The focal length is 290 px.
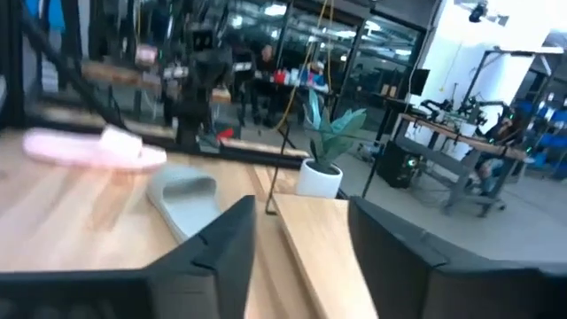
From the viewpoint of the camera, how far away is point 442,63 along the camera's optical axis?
4.394 m

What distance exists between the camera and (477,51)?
426.5 centimetres

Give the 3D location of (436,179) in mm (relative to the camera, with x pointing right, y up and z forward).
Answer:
(1847, -264, 3444)

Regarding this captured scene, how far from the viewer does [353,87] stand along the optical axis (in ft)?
15.776

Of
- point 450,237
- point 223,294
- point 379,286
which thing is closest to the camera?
point 223,294

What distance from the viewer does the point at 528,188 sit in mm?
4988

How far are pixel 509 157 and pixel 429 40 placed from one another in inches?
92.95

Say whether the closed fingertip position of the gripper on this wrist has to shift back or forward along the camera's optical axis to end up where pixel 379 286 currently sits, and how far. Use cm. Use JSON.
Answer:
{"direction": "back", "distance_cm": 2.6}

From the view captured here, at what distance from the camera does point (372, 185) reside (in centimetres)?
350.5

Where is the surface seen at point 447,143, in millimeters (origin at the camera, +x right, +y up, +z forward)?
(2037, 176, 3531)

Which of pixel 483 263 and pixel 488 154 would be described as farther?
pixel 488 154

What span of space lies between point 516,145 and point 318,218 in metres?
3.643

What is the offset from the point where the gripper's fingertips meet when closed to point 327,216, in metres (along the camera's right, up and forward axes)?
(0.070, -0.087, 0.404)

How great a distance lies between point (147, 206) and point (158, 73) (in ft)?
0.753

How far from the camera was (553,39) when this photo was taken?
13.461 ft

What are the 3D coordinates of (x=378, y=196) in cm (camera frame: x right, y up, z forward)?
(108.5, -43.7, 324.6)

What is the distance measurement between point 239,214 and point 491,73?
15.312 feet

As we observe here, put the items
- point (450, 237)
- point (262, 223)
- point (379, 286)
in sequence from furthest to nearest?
point (450, 237)
point (262, 223)
point (379, 286)

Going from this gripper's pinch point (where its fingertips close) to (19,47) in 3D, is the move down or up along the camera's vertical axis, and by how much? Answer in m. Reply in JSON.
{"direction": "up", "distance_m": 0.238}

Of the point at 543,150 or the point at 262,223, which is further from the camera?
the point at 543,150

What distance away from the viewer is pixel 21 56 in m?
0.581

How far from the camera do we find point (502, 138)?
123.55 inches

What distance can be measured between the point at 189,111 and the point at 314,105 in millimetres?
299

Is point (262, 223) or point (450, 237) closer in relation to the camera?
point (262, 223)

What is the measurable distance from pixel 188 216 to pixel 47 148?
0.343 m

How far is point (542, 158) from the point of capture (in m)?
4.602

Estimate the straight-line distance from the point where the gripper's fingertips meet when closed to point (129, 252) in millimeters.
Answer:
360
